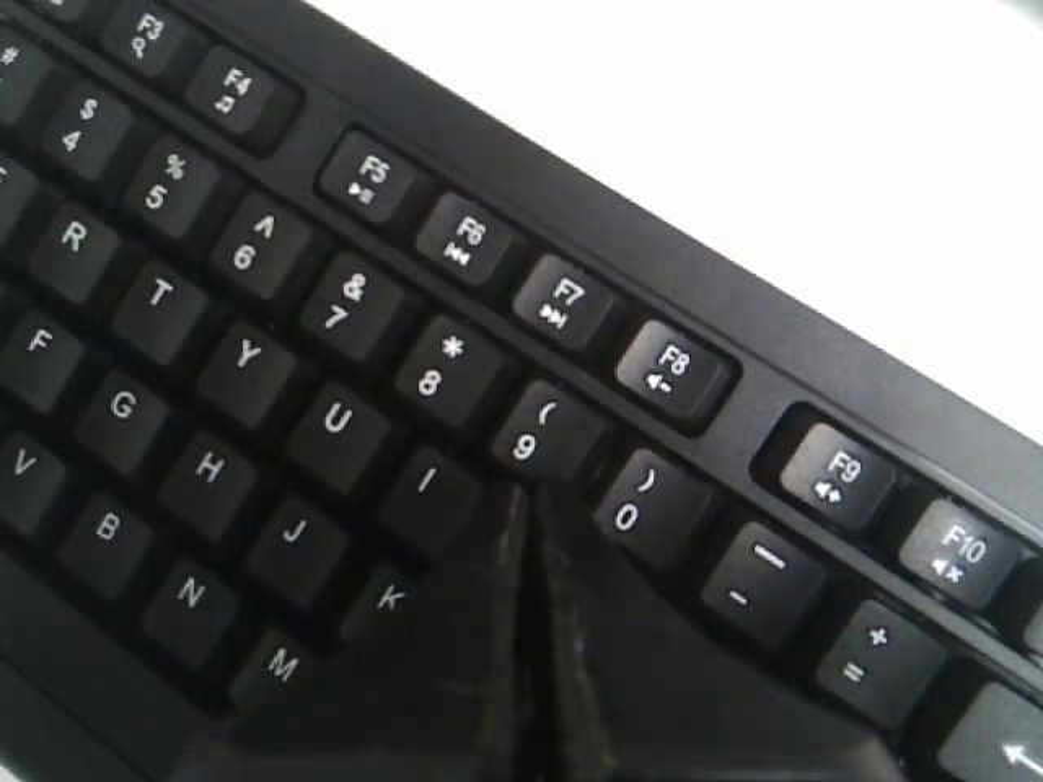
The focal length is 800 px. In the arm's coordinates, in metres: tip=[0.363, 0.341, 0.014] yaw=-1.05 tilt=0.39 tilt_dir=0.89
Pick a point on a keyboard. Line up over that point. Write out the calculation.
Keyboard: at (313, 305)
Going straight down, the gripper lands at: (535, 575)
Gap right in the picture ≈ -0.038 m
Gap up in the picture ≈ 0.042 m
Picture right, in the arm's axes = (cos(yaw), sin(yaw)) = (cos(-1.05), sin(-1.05)) = (0.498, -0.867)
Picture up, in the arm's axes = (-sin(yaw), cos(yaw)) = (0.867, 0.498)
Move = gap right * picture right + gap up * picture up = -0.038 * (0.498, -0.867) + 0.042 * (0.867, 0.498) = (0.017, 0.054) m
New position = tip + move = (0.363, 0.341) + (0.017, 0.054) = (0.380, 0.395) m
Distance to move = sqrt(0.017^2 + 0.054^2) = 0.057 m
Already lined up (within 0.02 m)? 0.057 >= 0.02, so no
